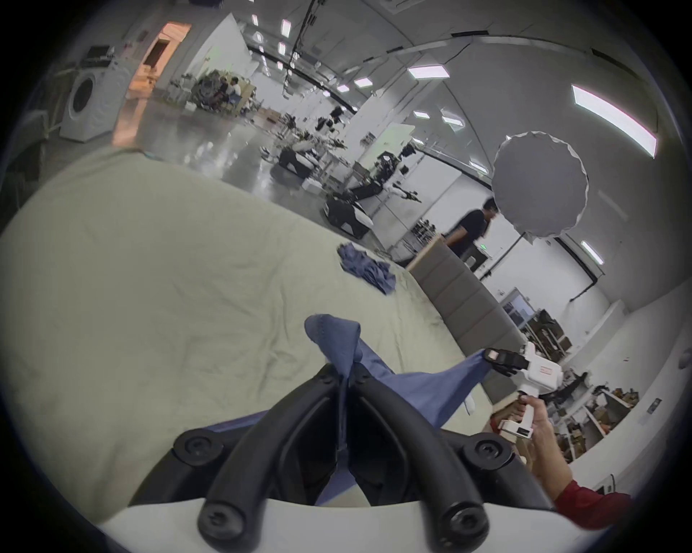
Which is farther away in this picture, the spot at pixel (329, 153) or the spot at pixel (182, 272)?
the spot at pixel (329, 153)
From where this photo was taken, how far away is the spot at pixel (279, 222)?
about 0.781m
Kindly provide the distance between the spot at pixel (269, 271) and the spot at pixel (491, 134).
about 8.227m
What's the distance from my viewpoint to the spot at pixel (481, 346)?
about 0.971m
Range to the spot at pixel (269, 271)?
about 0.539m
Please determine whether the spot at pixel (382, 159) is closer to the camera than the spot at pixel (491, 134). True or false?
true
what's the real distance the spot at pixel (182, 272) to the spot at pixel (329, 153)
about 3.712m
